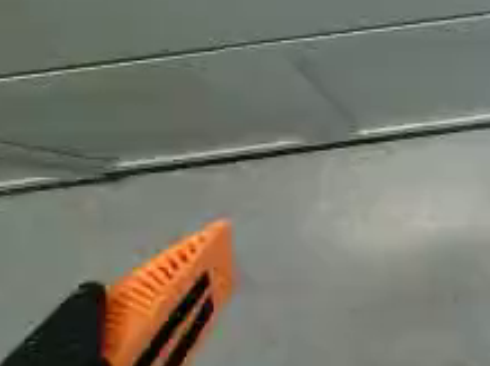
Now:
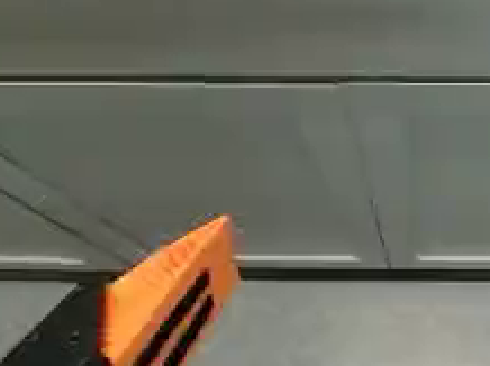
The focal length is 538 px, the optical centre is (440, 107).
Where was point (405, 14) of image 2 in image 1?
[254, 4]
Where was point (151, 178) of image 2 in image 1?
[85, 123]
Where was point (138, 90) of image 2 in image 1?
[35, 79]
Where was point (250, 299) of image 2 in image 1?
[220, 180]
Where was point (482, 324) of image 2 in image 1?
[427, 172]
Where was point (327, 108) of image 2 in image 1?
[219, 65]
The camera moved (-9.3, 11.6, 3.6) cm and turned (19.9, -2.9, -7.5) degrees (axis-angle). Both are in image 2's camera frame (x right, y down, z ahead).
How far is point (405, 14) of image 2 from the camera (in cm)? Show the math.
Match in image 1: (254, 4)
Lens distortion: small
With the camera's turn undone = (254, 4) rotated by (-19.9, 2.9, 7.5) degrees = (289, 171)
Parallax in y = 171 − 14 = 157 px
Pixels from centre = 171 − 107 = 64 px
Depth = (focal length × move down − pixels from centre × move ahead) / parallax = (538 × 11.6 − 64 × 3.6) / 157 = (6240.8 − 230.4) / 157 = 6010.4 / 157 = 38.3 cm
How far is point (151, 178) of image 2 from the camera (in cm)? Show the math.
Match in image 1: (85, 123)
Lens distortion: small
With the camera's turn undone = (85, 123) rotated by (-19.9, 2.9, 7.5) degrees = (93, 268)
Parallax in y = 268 − 178 = 90 px
Pixels from centre = 268 − 107 = 161 px
Depth = (focal length × move down − pixels from centre × move ahead) / parallax = (538 × 11.6 − 161 × 3.6) / 90 = (6240.8 − 579.6) / 90 = 5661.2 / 90 = 62.9 cm
